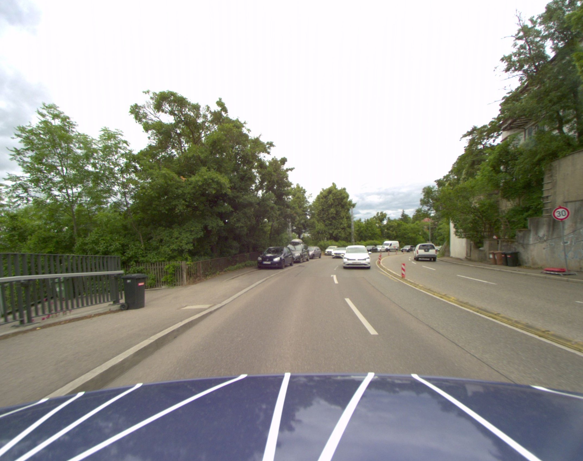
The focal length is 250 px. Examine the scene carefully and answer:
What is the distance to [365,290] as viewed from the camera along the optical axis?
914cm

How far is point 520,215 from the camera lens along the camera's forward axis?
58.7 ft

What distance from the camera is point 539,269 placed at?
1327 centimetres

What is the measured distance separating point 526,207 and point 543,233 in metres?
6.43

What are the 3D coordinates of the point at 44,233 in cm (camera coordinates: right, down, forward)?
(-1014, 15, 1002)

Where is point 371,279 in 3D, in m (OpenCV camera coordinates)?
(3.91, 2.43, 12.00)

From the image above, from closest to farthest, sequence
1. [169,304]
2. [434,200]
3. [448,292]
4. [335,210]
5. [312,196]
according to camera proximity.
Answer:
[169,304]
[448,292]
[434,200]
[312,196]
[335,210]

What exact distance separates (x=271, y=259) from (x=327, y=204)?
37.0 m

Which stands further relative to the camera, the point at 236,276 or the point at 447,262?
the point at 447,262

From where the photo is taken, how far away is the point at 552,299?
743cm

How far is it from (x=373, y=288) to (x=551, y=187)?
14.4 metres

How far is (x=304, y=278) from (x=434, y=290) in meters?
5.98

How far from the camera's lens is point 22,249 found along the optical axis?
33.7 feet

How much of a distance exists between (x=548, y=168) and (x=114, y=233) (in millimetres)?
23509

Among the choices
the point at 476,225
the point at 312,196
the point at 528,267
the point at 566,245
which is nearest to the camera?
the point at 566,245

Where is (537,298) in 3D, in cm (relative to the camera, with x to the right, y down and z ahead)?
(764, 211, 765)

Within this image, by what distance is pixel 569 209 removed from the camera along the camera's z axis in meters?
11.9

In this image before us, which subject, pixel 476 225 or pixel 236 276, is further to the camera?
pixel 476 225

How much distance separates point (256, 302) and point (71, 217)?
888 centimetres

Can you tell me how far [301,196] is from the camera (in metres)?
36.1

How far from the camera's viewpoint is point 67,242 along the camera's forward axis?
10.1 meters

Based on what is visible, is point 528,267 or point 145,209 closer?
point 145,209

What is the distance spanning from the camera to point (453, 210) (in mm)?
18988
